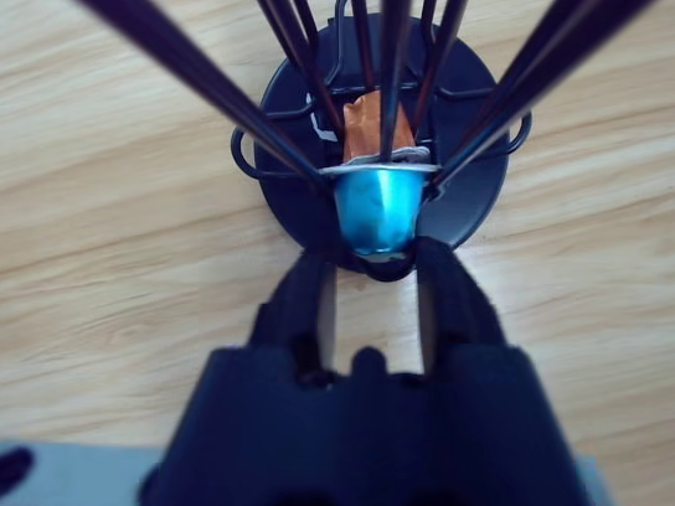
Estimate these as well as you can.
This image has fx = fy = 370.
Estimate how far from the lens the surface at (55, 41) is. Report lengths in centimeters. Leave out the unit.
18.0

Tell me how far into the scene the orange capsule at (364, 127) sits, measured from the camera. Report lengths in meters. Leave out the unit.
0.121

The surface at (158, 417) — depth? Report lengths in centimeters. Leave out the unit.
18.4

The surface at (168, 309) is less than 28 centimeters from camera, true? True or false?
true

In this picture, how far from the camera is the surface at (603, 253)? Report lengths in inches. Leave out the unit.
6.2

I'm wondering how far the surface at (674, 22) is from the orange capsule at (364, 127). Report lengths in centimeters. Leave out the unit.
15.6

